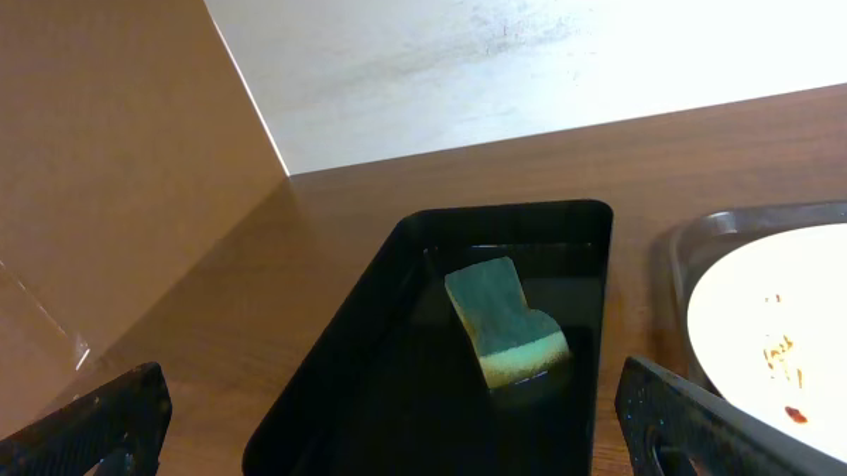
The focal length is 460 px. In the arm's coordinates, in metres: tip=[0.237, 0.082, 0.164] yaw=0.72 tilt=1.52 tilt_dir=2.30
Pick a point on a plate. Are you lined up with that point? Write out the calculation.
Plate: at (767, 312)
Going straight down, the gripper lands: below the image
Offset right in the image ≈ 0.177 m
Offset up in the image ≈ 0.144 m
Image right, in the arm's axes = (cos(yaw), sin(yaw)) = (cos(0.72), sin(0.72)) = (0.752, 0.659)
Image up, in the arm's axes = (-sin(yaw), cos(yaw)) = (-0.659, 0.752)
Move = offset right * image right + offset up * image up = 0.177 * (0.752, 0.659) + 0.144 * (-0.659, 0.752) = (0.038, 0.225) m
Target = tip + move = (0.237, 0.082) + (0.038, 0.225) = (0.275, 0.307) m
Distance to move = sqrt(0.038^2 + 0.225^2) = 0.228 m
Lined up (within 0.02 m)? 0.228 >= 0.02, so no
